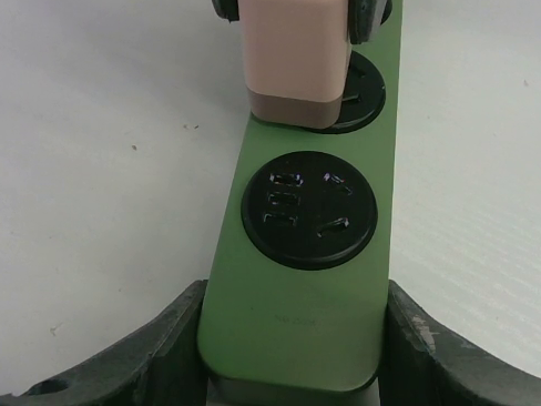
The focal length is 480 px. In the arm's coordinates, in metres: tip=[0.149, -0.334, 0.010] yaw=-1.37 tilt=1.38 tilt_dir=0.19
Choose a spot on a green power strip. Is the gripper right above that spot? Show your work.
Green power strip: pixel (289, 332)
Going straight down, the gripper lands at: (296, 290)
Error right in the image ≈ -0.002 m
Error up in the image ≈ -0.022 m
Image right, in the arm's axes = (cos(yaw), sin(yaw)) = (cos(-1.37), sin(-1.37)) = (0.199, -0.980)
Image up, in the arm's axes = (-sin(yaw), cos(yaw)) = (0.980, 0.199)
Move = error right × image right + error up × image up = -0.002 × (0.199, -0.980) + (-0.022) × (0.980, 0.199) = (-0.022, -0.002) m
Target = tip + move = (0.149, -0.334) + (-0.022, -0.002) = (0.127, -0.336) m
Length of the move = √((-0.022)² + (-0.002)²) = 0.022 m
Lined up (within 0.02 m)? 0.022 ≥ 0.02, so no
